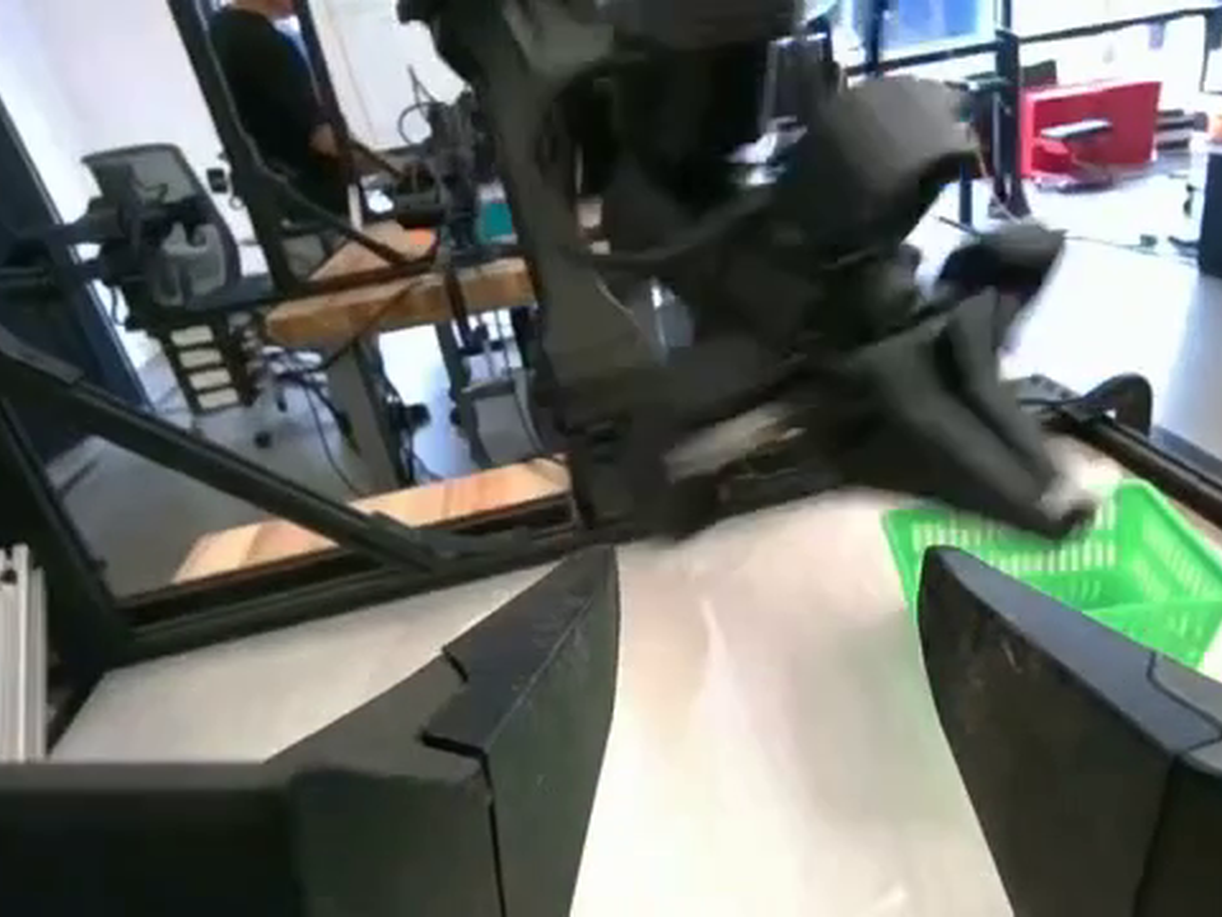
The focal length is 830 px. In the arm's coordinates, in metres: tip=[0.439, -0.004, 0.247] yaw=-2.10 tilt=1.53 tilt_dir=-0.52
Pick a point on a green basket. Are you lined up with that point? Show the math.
Green basket: pixel (1136, 571)
Going straight down, the gripper lands: below the image
Gap right in the image ~ 0.195 m
Gap up in the image ~ 0.308 m
Image right, in the arm's axes = (cos(yaw), sin(yaw)) = (cos(-2.10), sin(-2.10)) = (-0.505, -0.863)
Image up, in the arm's axes = (-sin(yaw), cos(yaw)) = (0.863, -0.505)
Move = gap right * image right + gap up * image up = 0.195 * (-0.505, -0.863) + 0.308 * (0.863, -0.505) = (0.167, -0.324) m
New position = tip + move = (0.439, -0.004) + (0.167, -0.324) = (0.606, -0.328) m
Distance to move = sqrt(0.167**2 + (-0.324)**2) = 0.365 m
Lined up (within 0.02 m)? 0.365 >= 0.02, so no
